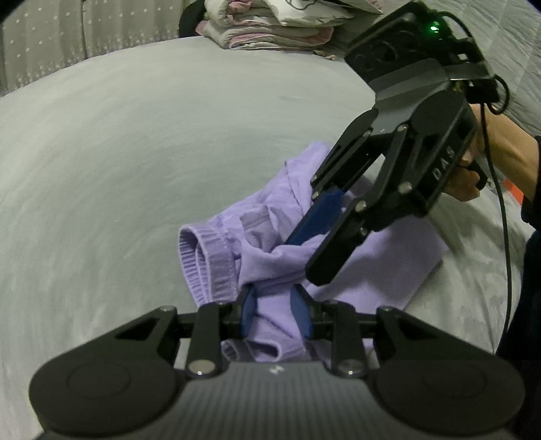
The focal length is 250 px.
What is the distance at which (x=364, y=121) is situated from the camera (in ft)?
0.625

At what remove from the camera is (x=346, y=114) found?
41.2 cm

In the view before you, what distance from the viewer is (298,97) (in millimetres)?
433

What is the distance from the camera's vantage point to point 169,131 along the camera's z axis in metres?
0.302

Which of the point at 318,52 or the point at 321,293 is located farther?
the point at 318,52

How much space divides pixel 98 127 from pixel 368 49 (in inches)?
15.22

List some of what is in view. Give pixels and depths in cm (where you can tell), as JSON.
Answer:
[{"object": "black cable", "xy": [503, 210]}, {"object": "lilac garment", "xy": [378, 257], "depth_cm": 17.7}, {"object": "grey bed", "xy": [142, 142], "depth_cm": 28.0}]

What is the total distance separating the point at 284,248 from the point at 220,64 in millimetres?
649

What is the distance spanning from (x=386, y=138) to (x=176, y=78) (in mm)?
527

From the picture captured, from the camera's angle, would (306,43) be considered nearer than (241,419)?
No

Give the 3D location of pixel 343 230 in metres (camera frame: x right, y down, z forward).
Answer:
(0.039, -0.003, 0.142)

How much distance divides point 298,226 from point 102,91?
0.589 metres

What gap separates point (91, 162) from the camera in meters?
0.245

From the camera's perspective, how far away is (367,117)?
0.618 ft

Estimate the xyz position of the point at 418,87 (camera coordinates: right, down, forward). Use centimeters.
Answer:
(10.3, -10.7, 13.8)

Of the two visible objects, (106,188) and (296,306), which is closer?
(296,306)

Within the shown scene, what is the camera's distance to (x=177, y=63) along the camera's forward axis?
1.884ft

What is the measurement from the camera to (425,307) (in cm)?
18.3
